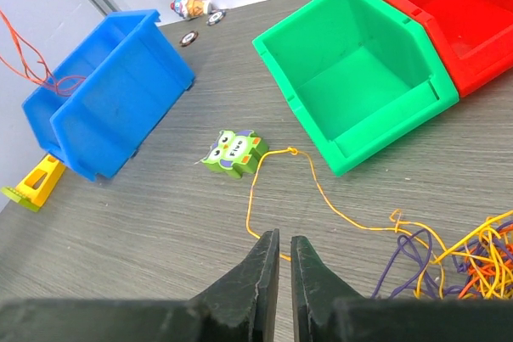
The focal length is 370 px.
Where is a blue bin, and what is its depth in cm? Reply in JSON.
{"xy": [92, 126], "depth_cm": 48.3}
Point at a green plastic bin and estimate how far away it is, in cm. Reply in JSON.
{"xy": [350, 56], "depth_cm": 42.9}
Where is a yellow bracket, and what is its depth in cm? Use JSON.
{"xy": [30, 193], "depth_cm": 59.0}
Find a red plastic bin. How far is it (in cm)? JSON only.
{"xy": [480, 49], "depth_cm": 29.1}
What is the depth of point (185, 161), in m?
0.471
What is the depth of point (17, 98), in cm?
70.2
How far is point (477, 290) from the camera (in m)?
0.224
